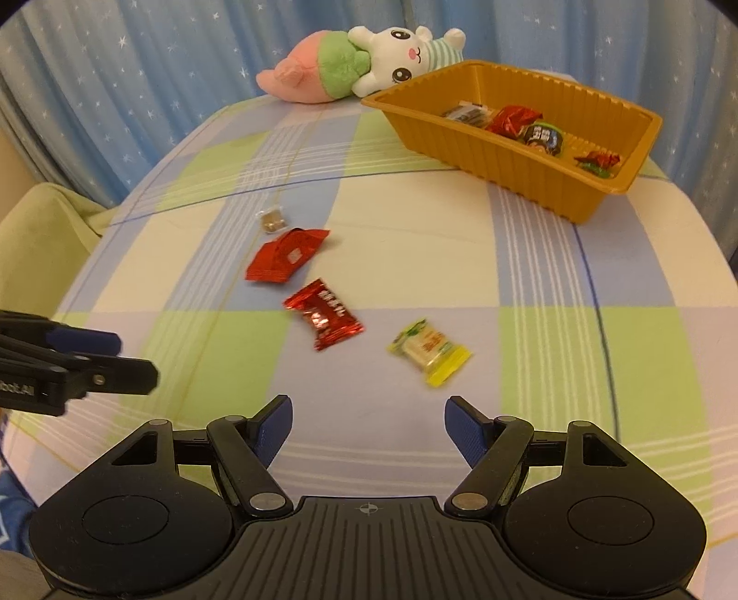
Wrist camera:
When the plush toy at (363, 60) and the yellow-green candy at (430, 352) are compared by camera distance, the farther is the plush toy.
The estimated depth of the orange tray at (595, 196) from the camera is 203 millimeters.
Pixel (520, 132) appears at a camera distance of 316 millimeters.
